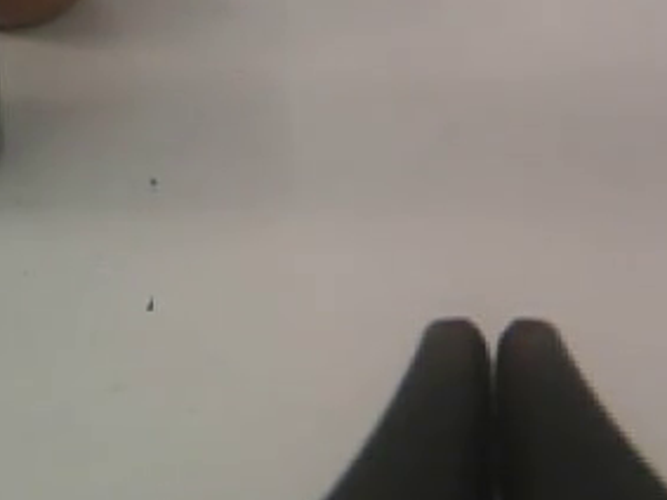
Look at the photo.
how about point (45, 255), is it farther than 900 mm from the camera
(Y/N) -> N
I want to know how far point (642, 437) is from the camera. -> 339 mm
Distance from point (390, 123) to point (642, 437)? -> 171 mm
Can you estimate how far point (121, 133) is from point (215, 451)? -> 157 mm
